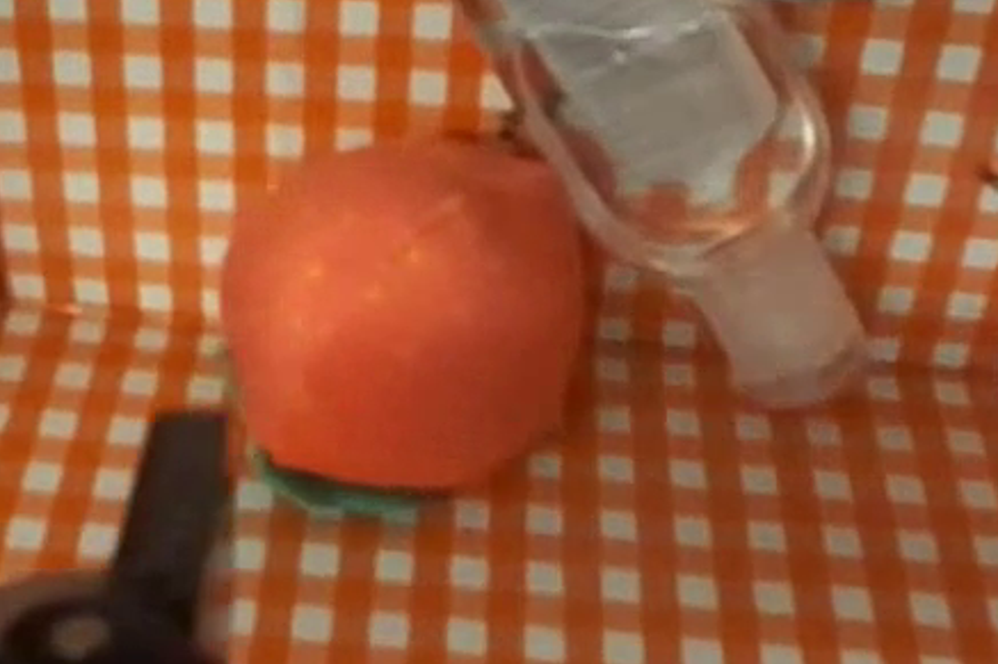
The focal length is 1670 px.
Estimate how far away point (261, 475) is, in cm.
24.1
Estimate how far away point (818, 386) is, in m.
0.25
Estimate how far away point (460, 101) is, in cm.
25.0
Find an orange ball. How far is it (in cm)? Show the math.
Pixel: (403, 295)
Opposite edges: (220, 316), (588, 316)
Size in pixels = 588 - 220 = 368 px
Actual size ≈ 5.0 cm
Depth = focal length · actual size / size in pixels = 1670 · 5.0 / 368 = 22.7 cm
